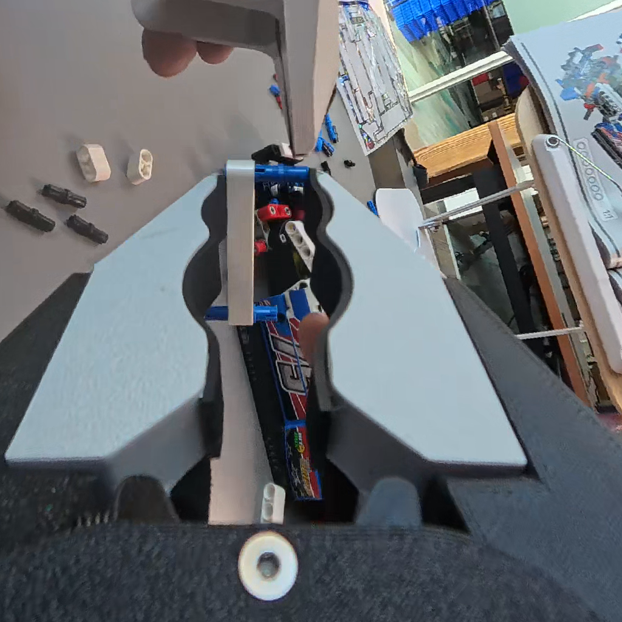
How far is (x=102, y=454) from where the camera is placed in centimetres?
6.6

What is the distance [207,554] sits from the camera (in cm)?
5.5

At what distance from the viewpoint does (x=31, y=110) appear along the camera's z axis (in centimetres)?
16.8

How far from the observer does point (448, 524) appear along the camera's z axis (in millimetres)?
70

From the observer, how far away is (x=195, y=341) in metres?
0.08

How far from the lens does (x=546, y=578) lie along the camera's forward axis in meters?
0.06
